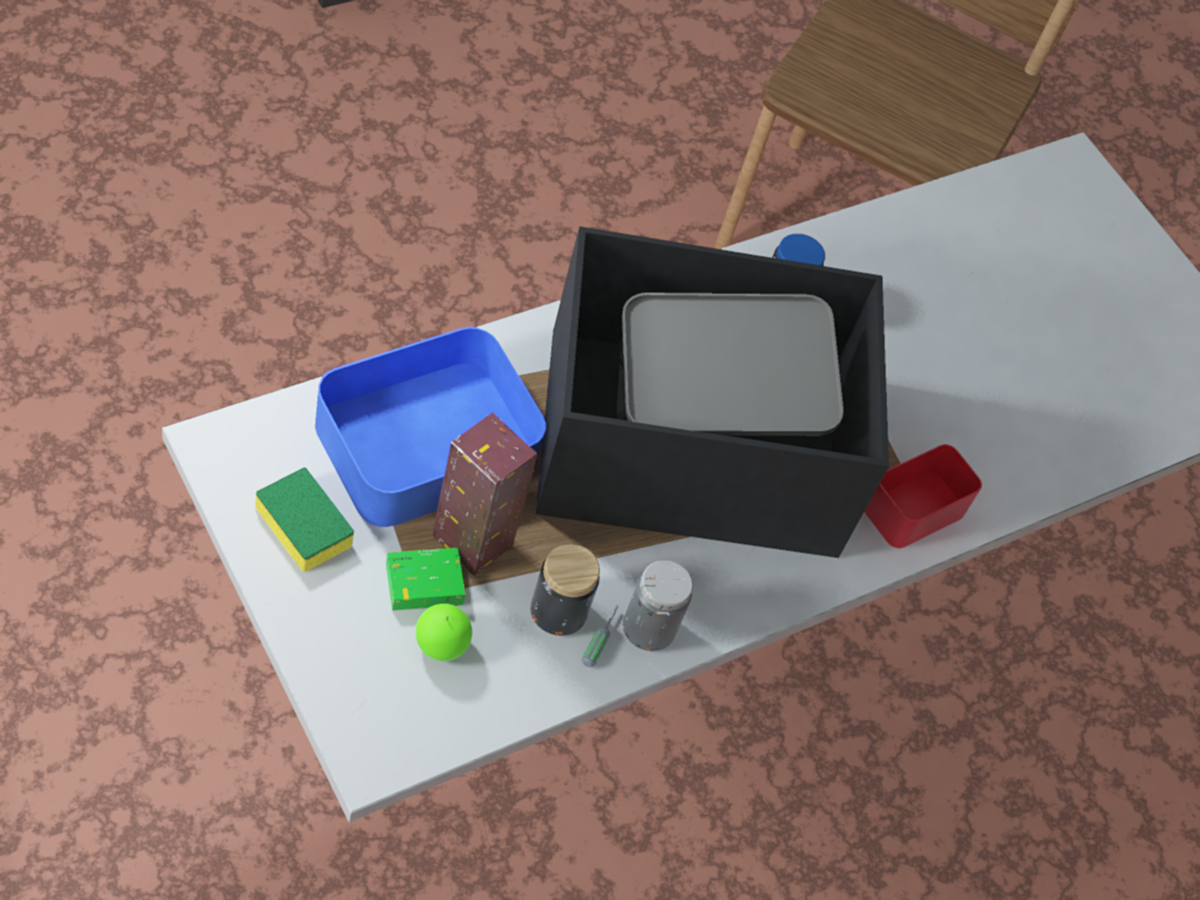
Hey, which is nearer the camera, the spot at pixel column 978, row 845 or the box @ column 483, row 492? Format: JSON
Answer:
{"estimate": "box @ column 483, row 492"}
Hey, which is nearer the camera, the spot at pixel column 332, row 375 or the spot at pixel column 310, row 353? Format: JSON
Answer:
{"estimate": "spot at pixel column 332, row 375"}
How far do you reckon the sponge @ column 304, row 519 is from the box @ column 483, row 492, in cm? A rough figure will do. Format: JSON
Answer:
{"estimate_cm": 25}
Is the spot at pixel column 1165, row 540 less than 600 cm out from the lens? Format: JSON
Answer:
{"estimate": true}
